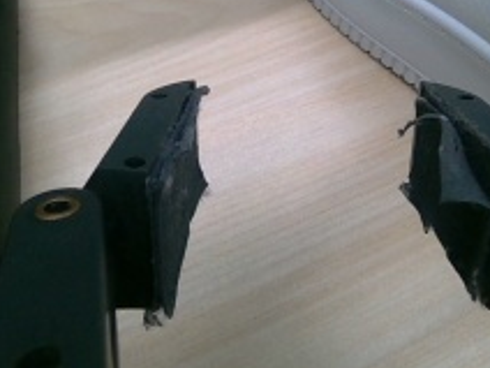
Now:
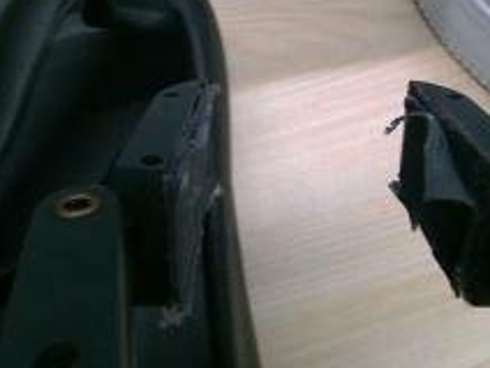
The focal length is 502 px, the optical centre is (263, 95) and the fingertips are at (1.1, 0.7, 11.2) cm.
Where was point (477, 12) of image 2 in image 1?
out of view
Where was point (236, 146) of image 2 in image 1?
[51, 147]
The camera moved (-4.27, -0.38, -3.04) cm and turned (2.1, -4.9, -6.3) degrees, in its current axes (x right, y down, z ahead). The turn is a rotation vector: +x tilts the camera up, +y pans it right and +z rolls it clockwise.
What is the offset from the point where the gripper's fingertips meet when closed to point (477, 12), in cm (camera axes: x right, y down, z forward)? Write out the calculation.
Match in image 1: out of view, so can't triangulate
Depth by eye ≈ 20.8 cm
Right of the camera = (x − centre x) × depth ÷ focal length = (477 − 263) × 20.8 ÷ 502 = 8.9 cm
Down from the camera = (y − centre y) × depth ÷ focal length = (12 − 95) × 20.8 ÷ 502 = -3.4 cm
From the fingertips = (right, down, depth) − fingertips = (8.9, -3.4, 20.8) − (1.1, 0.7, 11.2) = (7.8, -4.1, 9.6) cm
Would closing now pinch that exact spot? no
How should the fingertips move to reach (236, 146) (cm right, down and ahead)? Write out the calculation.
Match in image 1: (51, 147)
Lens distortion: small
With the camera's turn undone = (51, 147) rotated by (-2.1, 4.9, 6.3) degrees = (94, 143)
Disparity in x = 94 − 236 = -142 px
Pixels from centre = 94 − 263 = -169 px
Depth = (focal length × move right − pixels from centre × move ahead) ÷ disparity = (502 × (-4.27) − (-169) × (-3.04)) ÷ (-142) = (-2143.54 − 513.76) ÷ (-142) = -2657.3 ÷ (-142) = 18.7 cm
Right of the camera = (x − centre x) × depth ÷ focal length = (236 − 263) × 18.7 ÷ 502 = -1.0 cm
Down from the camera = (y − centre y) × depth ÷ focal length = (146 − 95) × 18.7 ÷ 502 = 1.9 cm
From the fingertips = (right, down, depth) − fingertips = (-1.0, 1.9, 18.7) − (1.1, 0.7, 11.2) = (-2.1, 1.2, 7.5) cm
Would closing now pinch that exact spot? no
